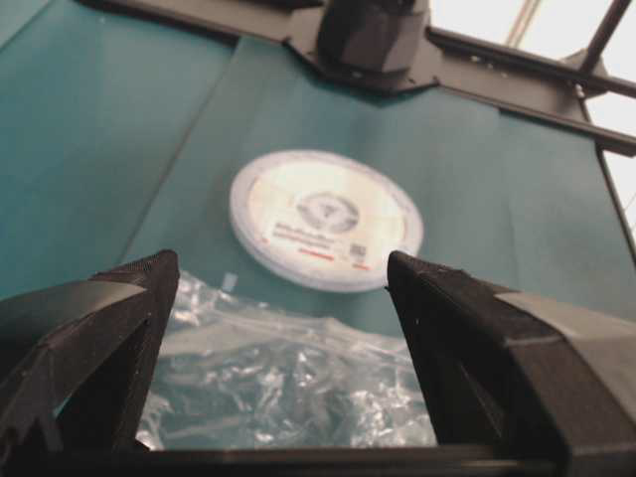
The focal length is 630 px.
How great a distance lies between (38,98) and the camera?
572 mm

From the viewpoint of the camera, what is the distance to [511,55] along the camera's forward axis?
2.676 ft

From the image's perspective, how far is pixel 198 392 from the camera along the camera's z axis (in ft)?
1.278

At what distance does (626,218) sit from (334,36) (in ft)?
1.177

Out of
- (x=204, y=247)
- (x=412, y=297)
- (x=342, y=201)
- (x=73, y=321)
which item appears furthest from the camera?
(x=342, y=201)

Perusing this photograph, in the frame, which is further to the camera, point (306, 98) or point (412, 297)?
point (306, 98)

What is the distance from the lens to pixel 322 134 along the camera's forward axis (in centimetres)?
61.6

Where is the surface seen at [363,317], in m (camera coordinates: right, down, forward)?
(0.041, 0.061, 0.462)

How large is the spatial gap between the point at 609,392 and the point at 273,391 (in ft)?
1.116

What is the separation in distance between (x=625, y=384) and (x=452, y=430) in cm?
5.5

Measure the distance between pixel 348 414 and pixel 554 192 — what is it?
0.354m

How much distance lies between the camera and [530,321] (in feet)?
0.304

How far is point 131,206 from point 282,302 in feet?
0.483

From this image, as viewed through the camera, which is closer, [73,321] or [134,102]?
[73,321]

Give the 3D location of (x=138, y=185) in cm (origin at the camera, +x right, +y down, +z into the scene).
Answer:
(-13.8, -4.0, 51.8)

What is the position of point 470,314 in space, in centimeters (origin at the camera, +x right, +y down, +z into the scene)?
(2.6, 1.3, 10.0)

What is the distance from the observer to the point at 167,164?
0.544m

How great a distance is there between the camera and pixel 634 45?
845mm

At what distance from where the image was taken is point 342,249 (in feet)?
1.651

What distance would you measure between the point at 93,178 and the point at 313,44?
32.8 cm

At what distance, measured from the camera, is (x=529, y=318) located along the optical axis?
9.4cm

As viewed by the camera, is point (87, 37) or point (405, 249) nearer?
point (405, 249)

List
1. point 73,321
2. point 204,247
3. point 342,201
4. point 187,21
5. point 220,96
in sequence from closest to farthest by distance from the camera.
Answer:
point 73,321 → point 204,247 → point 342,201 → point 220,96 → point 187,21
